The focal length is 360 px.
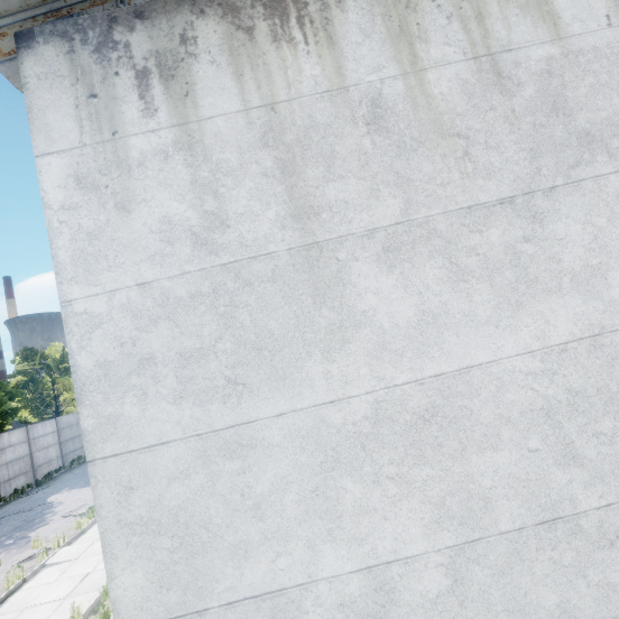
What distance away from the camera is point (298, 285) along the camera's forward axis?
3.14 m

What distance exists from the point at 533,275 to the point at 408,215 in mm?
1205

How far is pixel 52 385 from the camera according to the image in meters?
32.2

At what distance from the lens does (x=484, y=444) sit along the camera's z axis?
3.06 m

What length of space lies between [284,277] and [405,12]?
2822 mm

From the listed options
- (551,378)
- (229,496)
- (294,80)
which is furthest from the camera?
(294,80)

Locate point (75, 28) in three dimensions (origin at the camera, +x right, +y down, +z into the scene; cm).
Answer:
(-223, -268, 333)

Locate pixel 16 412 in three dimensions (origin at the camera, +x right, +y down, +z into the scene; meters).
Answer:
(-18.83, 6.55, 22.27)

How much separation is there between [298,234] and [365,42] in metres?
1.99

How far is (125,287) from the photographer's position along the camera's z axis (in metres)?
3.08

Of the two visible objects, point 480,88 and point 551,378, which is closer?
point 551,378

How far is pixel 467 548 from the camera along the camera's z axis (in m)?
2.96

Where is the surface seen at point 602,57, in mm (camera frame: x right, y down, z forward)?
(2759, -2381, 3499)

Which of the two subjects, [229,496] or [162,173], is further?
[162,173]

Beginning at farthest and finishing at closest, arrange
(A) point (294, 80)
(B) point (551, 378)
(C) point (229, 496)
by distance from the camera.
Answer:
(A) point (294, 80), (B) point (551, 378), (C) point (229, 496)

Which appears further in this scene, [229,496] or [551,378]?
[551,378]

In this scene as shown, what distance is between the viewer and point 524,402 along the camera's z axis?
311cm

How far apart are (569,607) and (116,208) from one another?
198 inches

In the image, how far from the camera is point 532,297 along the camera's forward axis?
3.21m

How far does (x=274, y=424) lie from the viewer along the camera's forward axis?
3.00 meters

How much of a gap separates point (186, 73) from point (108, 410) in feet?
10.3

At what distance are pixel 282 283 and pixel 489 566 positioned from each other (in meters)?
2.86

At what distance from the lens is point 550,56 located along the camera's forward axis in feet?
11.4
